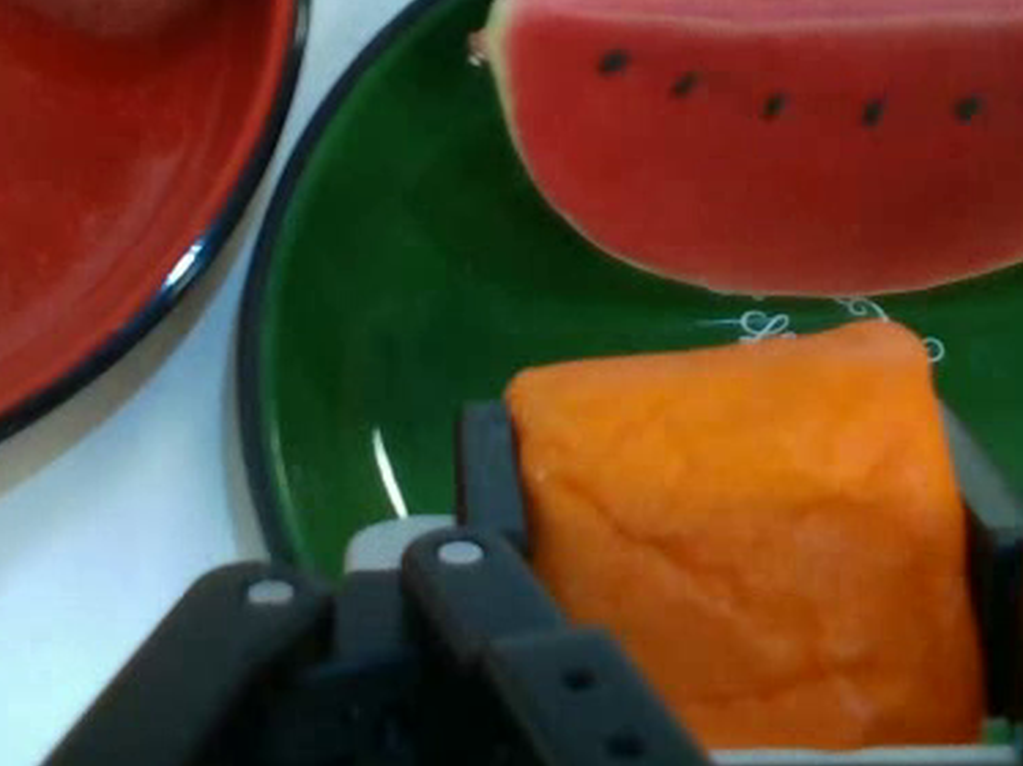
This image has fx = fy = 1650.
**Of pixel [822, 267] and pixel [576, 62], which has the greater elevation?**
pixel [576, 62]

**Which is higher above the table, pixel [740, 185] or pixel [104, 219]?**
pixel [740, 185]

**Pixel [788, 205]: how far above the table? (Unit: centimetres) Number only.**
4.0

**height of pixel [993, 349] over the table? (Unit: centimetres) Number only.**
0.0

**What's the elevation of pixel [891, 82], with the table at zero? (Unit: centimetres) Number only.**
6.9

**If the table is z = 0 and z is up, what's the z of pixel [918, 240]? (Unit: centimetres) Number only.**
2.8

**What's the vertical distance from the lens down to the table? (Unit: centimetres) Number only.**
34.8

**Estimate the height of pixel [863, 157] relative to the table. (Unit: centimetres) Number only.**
5.1

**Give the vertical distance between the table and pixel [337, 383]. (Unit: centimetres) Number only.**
1.6

